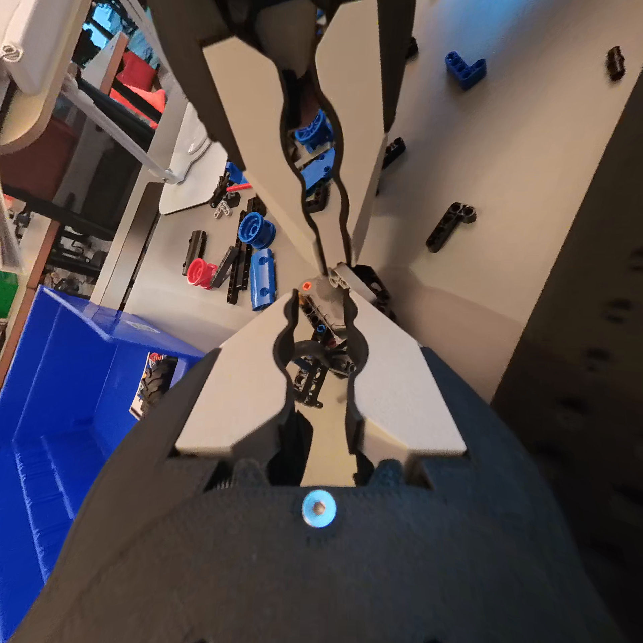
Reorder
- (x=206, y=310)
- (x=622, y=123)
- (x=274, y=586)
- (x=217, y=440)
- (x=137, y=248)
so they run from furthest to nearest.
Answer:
(x=137, y=248)
(x=206, y=310)
(x=622, y=123)
(x=217, y=440)
(x=274, y=586)

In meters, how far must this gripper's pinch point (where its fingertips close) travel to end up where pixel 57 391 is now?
0.437

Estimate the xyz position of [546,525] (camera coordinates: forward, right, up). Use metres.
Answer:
(0.050, 0.042, -0.038)

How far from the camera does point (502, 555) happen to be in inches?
1.72

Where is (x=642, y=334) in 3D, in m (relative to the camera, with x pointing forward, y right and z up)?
(0.101, 0.121, -0.005)

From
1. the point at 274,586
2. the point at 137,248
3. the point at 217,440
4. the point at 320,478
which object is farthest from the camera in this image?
the point at 137,248

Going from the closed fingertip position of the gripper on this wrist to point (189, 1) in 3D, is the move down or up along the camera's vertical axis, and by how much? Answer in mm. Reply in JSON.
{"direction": "up", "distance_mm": 94}

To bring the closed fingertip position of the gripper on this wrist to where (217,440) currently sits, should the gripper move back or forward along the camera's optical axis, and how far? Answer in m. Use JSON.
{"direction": "back", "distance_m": 0.087}

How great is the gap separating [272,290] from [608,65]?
24.0 cm

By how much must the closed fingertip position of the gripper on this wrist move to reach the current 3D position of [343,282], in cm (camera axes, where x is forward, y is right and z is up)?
(0.3, 1.2, 0.7)

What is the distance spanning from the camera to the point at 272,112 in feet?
0.359

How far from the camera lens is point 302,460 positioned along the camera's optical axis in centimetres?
19.0

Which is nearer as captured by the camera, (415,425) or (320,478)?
(415,425)

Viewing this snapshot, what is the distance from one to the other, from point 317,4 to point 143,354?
1.276ft

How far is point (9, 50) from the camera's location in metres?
0.214

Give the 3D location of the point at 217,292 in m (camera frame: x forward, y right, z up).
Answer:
(0.298, -0.115, 0.032)

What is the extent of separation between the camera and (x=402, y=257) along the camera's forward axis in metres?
0.184

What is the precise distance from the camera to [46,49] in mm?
230

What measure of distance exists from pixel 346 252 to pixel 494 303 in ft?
0.282

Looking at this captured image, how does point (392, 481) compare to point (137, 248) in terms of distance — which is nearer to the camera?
point (392, 481)

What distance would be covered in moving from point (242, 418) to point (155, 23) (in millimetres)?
138

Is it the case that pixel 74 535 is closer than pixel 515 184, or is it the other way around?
pixel 74 535

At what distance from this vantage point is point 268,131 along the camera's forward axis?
0.113 meters

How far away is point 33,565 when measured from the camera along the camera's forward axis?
21.9 centimetres

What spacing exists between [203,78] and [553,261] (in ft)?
0.583

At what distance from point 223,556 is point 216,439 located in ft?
0.082

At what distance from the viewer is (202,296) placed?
313 millimetres
